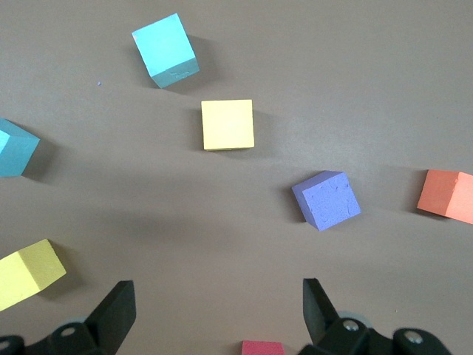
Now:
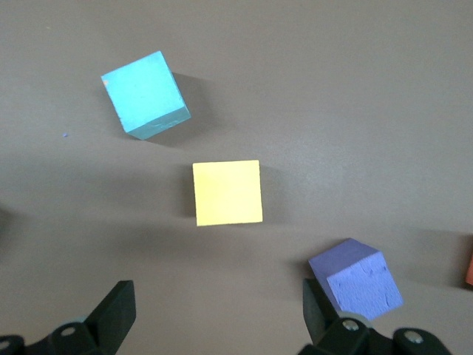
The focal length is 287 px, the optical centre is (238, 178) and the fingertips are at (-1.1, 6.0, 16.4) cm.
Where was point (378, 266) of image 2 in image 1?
[342, 183]
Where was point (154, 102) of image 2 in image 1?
[172, 53]
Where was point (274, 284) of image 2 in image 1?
[264, 206]
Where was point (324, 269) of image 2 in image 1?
[302, 188]
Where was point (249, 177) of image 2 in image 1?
[244, 112]
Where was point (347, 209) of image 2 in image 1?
[324, 147]
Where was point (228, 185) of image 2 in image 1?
[228, 118]
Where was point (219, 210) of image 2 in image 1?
[221, 137]
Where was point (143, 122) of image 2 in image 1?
[164, 69]
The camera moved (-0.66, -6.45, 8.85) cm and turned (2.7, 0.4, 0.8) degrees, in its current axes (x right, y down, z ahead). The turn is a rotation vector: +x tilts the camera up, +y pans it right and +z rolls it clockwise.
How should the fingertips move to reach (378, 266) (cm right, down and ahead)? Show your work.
Match in image 1: (342, 183)
Lens distortion: small
Corrected for the turn = (342, 183) rotated by (-2.7, -0.4, -0.8) degrees = (340, 195)
Parallax in y = 195 - 266 = -71 px
Pixels from centre = 195 - 178 = 17 px
Depth = (focal length · move down - pixels from centre · move ahead) / parallax = (287 · (-6.45) - 17 · 8.85) / (-71) = (-1851.15 - 150.45) / (-71) = -2001.6 / (-71) = 28.2 cm
Right of the camera ≈ 14.0 cm
Down from the camera ≈ 8.7 cm
From the fingertips = (right, down, depth) - fingertips = (14.0, 8.7, 28.2) - (-1.1, 6.0, 16.4) = (15.1, 2.7, 11.8) cm
Between the fingers? no
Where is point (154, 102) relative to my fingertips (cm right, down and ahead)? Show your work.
Match in image 1: (172, 53)
Lens distortion: small
Corrected for the turn = (172, 53) rotated by (-2.7, -0.4, -0.8) degrees = (170, 70)
Parallax in y = 70 - 102 = -32 px
Pixels from centre = 70 - 178 = -108 px
Depth = (focal length · move down - pixels from centre · move ahead) / parallax = (287 · (-6.45) - (-108) · 8.85) / (-32) = (-1851.15 - (-955.8)) / (-32) = -895.35 / (-32) = 28.0 cm
Right of the camera = (x - centre x) · depth / focal length = (154 - 238) · 28.0 / 287 = -8.2 cm
Down from the camera = (y - centre y) · depth / focal length = (102 - 178) · 28.0 / 287 = -7.4 cm
From the fingertips = (right, down, depth) - fingertips = (-8.2, -7.4, 28.0) - (-1.1, 6.0, 16.4) = (-7.1, -13.4, 11.6) cm
Between the fingers? no
